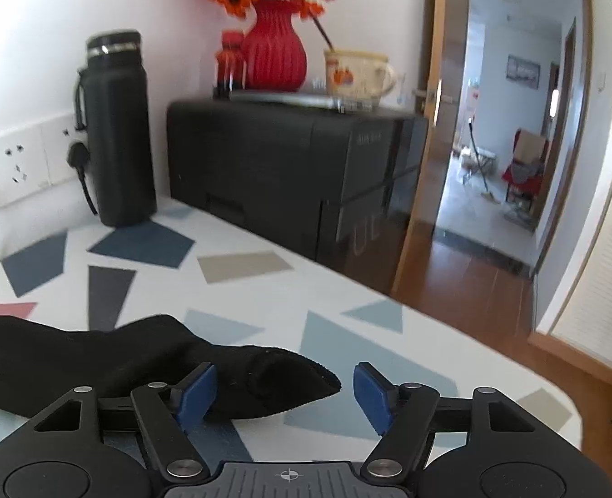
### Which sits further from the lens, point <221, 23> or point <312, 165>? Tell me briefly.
That would be point <221, 23>.

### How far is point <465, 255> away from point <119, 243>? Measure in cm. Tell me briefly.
approx 209.5 cm

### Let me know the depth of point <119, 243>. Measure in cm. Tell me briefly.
35.1 cm, roughly.

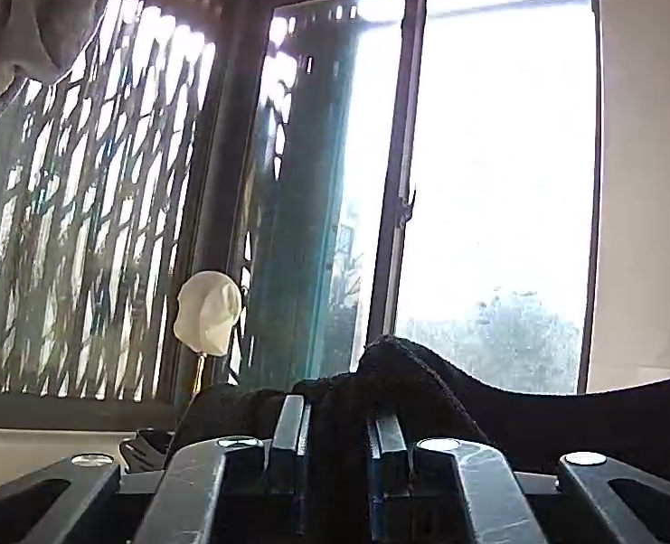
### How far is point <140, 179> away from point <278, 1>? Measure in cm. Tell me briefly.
approx 66.8 cm

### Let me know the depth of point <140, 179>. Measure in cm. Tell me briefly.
161.1 cm, roughly.

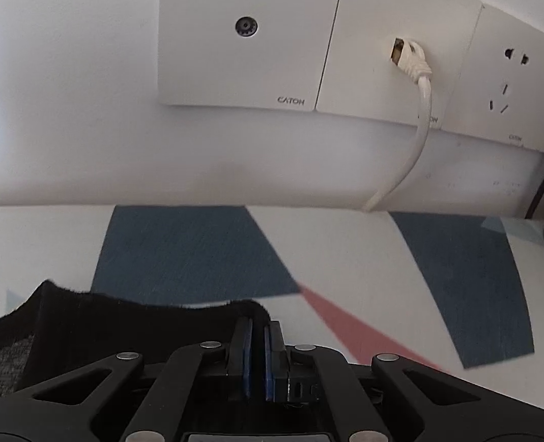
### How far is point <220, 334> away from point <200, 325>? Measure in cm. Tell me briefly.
approx 0.9 cm

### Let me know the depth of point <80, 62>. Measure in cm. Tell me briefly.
16.6 cm, roughly.

